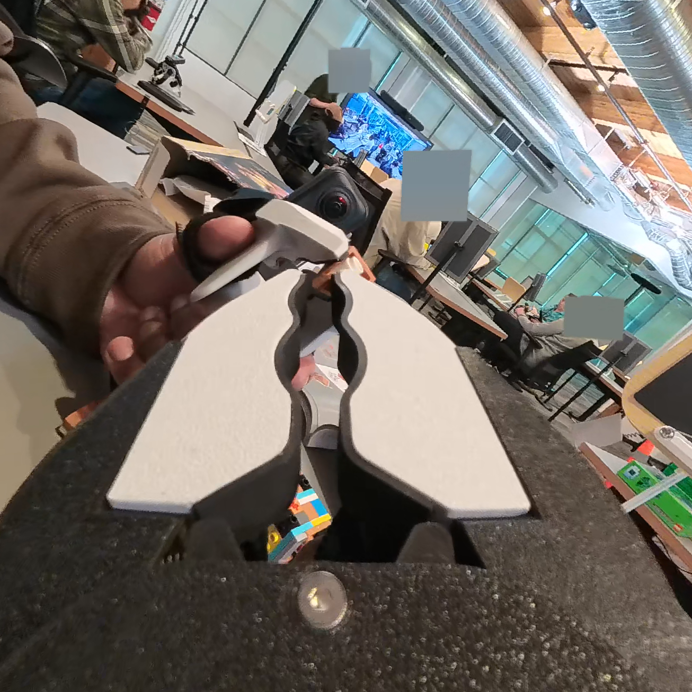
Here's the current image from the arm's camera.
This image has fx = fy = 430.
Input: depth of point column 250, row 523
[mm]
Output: Around 76 millimeters.
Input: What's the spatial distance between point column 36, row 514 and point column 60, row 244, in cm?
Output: About 24.5 centimeters.
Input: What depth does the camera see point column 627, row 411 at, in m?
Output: About 0.520 meters from the camera.
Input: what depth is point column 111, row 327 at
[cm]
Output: 24.3 centimeters or so.
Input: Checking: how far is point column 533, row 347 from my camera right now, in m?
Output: Around 3.974 meters.
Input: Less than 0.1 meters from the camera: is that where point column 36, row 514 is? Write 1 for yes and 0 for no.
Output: 1
